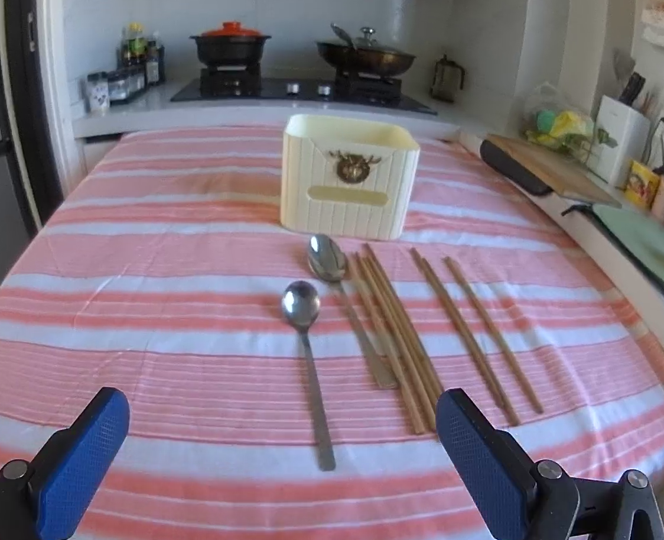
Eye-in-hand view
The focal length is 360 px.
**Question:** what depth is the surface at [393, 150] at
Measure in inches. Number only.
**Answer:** 15.6

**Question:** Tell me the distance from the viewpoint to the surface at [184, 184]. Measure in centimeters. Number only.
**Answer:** 53.2

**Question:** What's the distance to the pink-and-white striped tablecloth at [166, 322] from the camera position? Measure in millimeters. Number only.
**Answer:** 308

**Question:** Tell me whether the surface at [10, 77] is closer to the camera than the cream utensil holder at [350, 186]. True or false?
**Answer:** false

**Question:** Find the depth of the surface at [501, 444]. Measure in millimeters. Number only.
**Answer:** 79

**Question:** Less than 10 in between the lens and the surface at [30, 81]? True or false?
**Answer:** false

